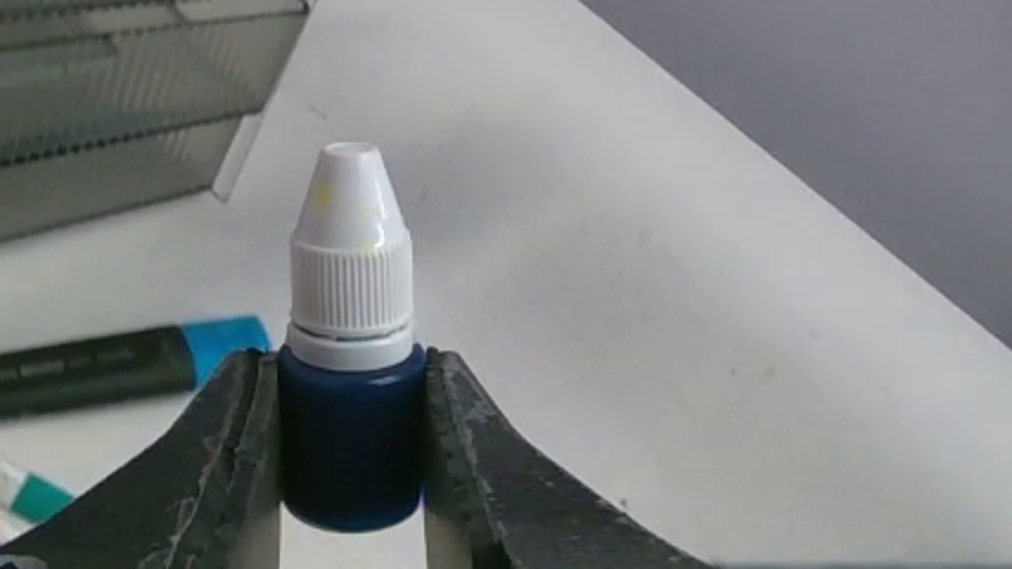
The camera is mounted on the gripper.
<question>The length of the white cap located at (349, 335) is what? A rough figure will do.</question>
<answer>3 cm</answer>
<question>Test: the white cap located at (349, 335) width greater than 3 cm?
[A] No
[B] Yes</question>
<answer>A</answer>
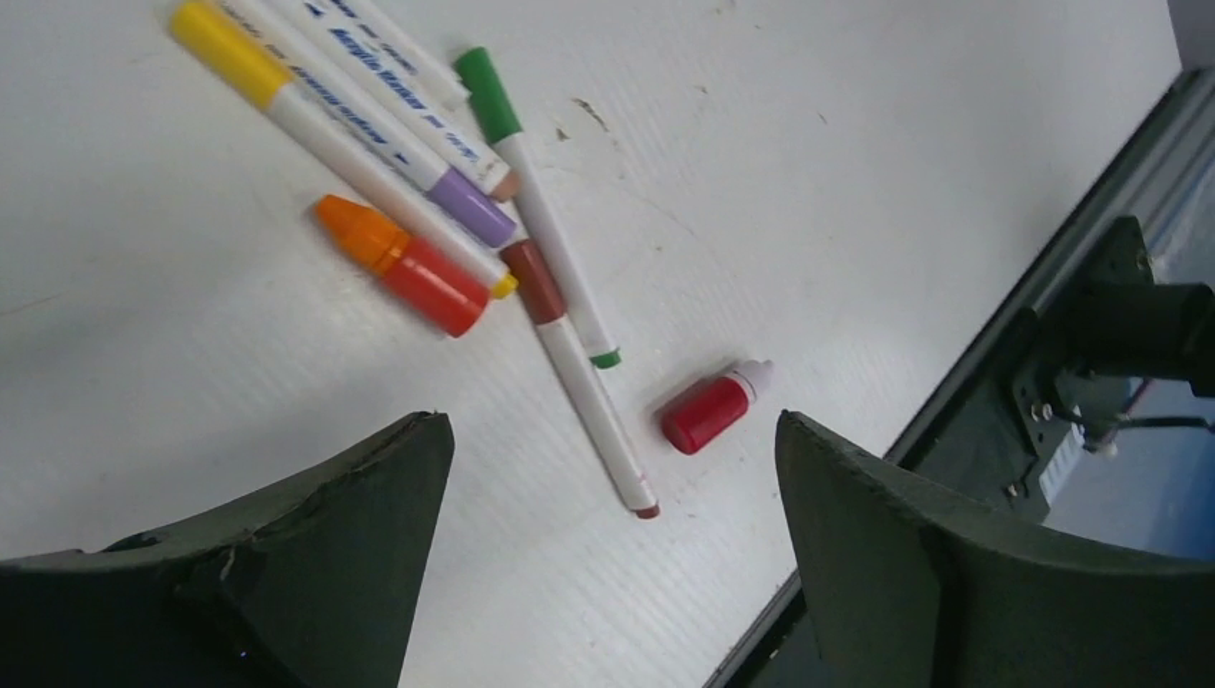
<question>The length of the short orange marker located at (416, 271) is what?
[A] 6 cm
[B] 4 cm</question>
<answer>A</answer>
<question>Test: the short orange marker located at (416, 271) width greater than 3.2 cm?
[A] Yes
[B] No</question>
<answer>B</answer>
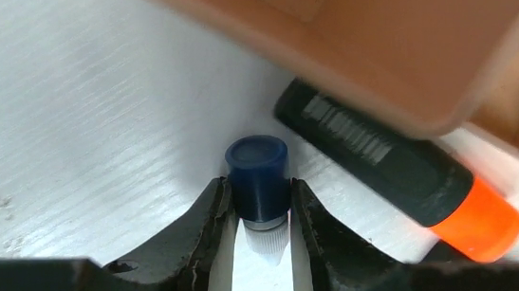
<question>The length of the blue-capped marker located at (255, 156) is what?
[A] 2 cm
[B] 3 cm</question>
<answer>B</answer>
